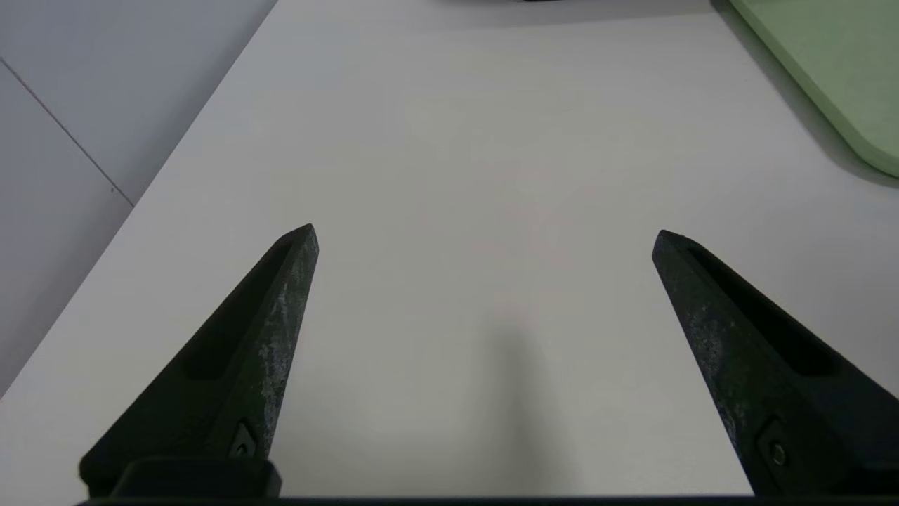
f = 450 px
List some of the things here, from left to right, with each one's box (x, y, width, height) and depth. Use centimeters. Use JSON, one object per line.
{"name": "black object", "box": [81, 225, 818, 281], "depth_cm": 6.9}
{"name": "green tray", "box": [731, 0, 168, 176], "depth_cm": 30.8}

